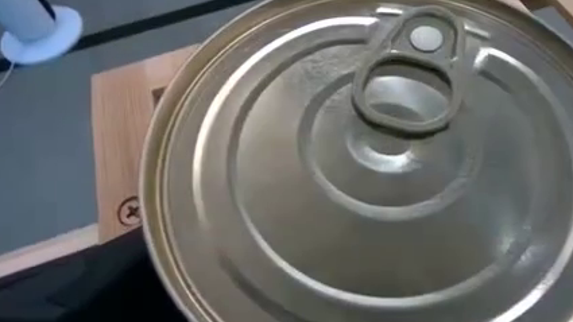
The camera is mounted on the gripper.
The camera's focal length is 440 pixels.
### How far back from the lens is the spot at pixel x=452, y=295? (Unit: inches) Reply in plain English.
The distance from the camera to the spot at pixel x=452, y=295 is 2.7 inches.

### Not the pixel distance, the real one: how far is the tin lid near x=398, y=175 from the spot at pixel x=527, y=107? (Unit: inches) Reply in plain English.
In the real scene, the tin lid near x=398, y=175 and the spot at pixel x=527, y=107 are separated by 1.2 inches, point to point.

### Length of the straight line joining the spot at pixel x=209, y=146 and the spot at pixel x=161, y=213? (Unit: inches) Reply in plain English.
The distance separating the spot at pixel x=209, y=146 and the spot at pixel x=161, y=213 is roughly 0.6 inches.

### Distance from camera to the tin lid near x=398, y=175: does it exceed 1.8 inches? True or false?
true

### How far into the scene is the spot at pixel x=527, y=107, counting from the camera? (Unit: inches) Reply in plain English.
Looking through the camera, the spot at pixel x=527, y=107 is about 3.2 inches away.

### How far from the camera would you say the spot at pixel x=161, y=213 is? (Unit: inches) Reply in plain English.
The range from the camera to the spot at pixel x=161, y=213 is 3.2 inches.

